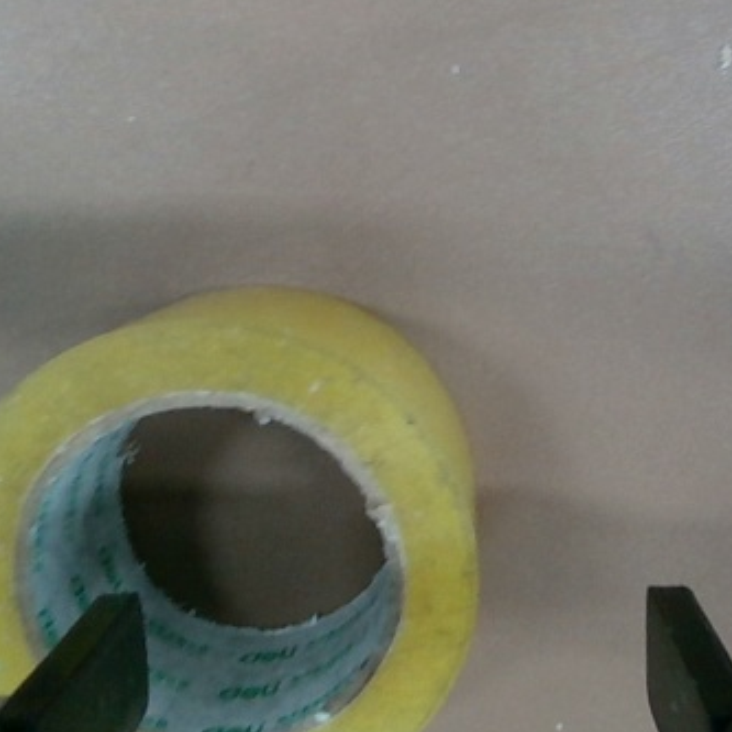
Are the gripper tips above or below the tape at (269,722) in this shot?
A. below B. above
B

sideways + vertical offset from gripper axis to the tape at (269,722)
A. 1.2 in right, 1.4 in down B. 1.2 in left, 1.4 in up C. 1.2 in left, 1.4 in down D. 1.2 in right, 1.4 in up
C

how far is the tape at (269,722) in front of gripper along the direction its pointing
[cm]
1.8 cm

